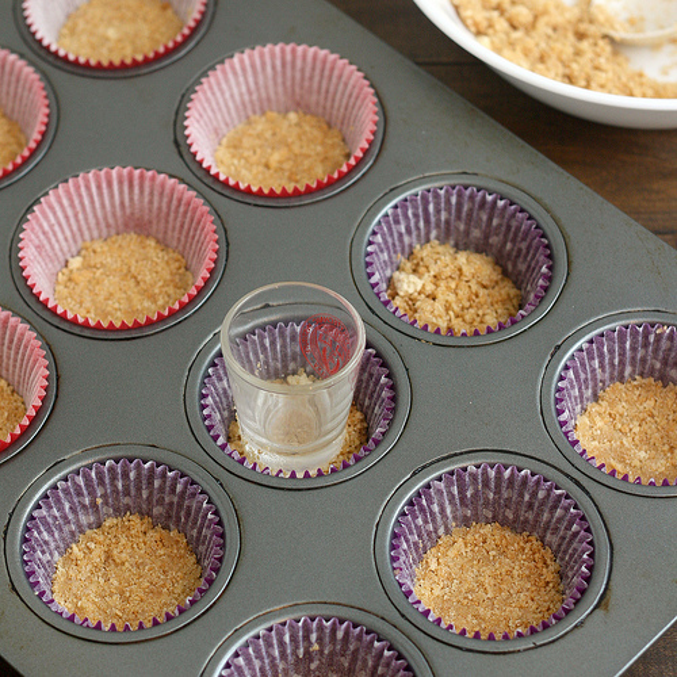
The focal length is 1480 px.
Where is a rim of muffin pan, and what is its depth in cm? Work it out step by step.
Location: (504, 461)
Opposite edges: (377, 526), (609, 572)
Apparent size = √((609 - 377)² + (572 - 526)²) = 237 px
Actual size ≈ 7.8 cm
Distance from the camera = focal length × actual size / apparent size = 1480 × 7.8 / 237 = 48.7 cm
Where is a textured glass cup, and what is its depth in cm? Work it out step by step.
Location: (293, 371)
Opposite edges: (291, 282), (294, 470)
Apparent size = √((294 - 291)² + (470 - 282)²) = 188 px
Actual size ≈ 6.5 cm
Distance from the camera = focal length × actual size / apparent size = 1480 × 6.5 / 188 = 51.2 cm
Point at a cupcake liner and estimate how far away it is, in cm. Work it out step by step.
Location: (117, 501)
Opposite edges: (25, 535), (214, 508)
Apparent size = √((214 - 25)² + (535 - 508)²) = 191 px
Actual size ≈ 6.6 cm
Distance from the camera = focal length × actual size / apparent size = 1480 × 6.6 / 191 = 51.1 cm
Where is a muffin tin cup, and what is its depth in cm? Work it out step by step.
Location: (508, 508)
Opposite edges: (378, 524), (608, 549)
Apparent size = √((608 - 378)² + (549 - 524)²) = 231 px
Actual size ≈ 7.8 cm
Distance from the camera = focal length × actual size / apparent size = 1480 × 7.8 / 231 = 50.0 cm
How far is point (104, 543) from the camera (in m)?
0.512
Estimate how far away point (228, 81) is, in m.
0.606
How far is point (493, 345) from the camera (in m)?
0.529
